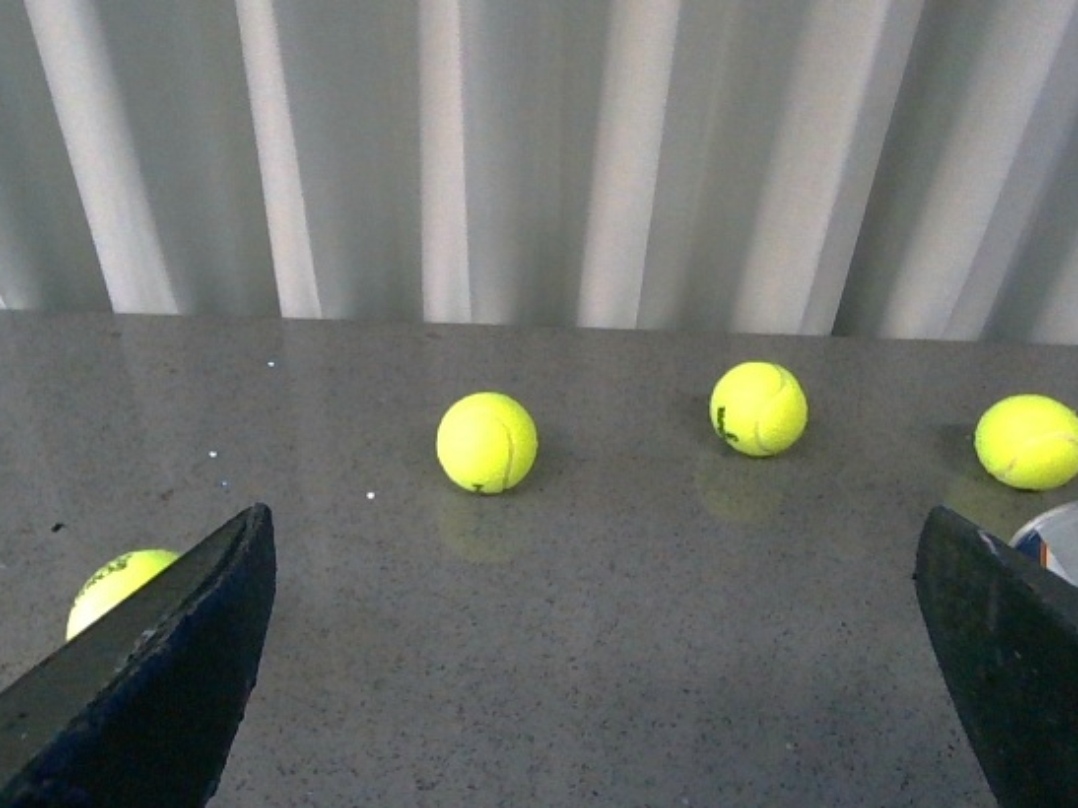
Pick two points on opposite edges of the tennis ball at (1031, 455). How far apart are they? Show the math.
Real span ≈ 6.7 cm
Edge pixels: (1031, 395), (1031, 489)
Span in the image = 489 - 395 = 94 px
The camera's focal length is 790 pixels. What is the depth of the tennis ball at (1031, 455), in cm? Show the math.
Distance from the camera = focal length * real span / span in the image = 790 * 6.7 / 94 = 56.3 cm
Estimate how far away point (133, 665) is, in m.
0.070
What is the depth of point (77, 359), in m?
0.659
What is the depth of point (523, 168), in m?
0.673
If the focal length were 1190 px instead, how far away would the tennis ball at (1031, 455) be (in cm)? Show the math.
Distance from the camera = focal length * real span / span in the image = 1190 * 6.7 / 94 = 84.8 cm
